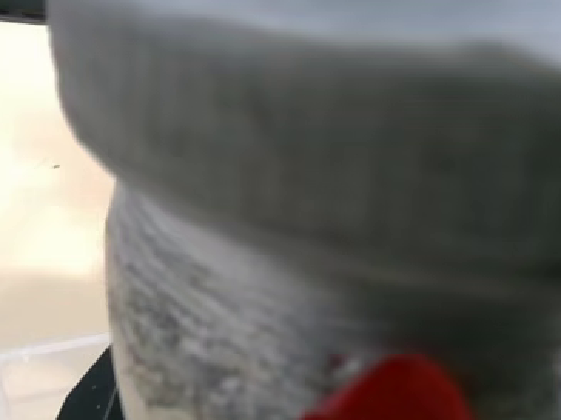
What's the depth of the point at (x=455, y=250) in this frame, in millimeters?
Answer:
79
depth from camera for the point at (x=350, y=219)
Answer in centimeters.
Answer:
7.9
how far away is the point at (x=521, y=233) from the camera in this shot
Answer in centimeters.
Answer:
8.2
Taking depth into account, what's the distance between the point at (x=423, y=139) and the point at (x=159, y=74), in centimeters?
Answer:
4.2
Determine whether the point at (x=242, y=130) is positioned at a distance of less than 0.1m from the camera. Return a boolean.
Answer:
True
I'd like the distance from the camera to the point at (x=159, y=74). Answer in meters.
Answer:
0.095
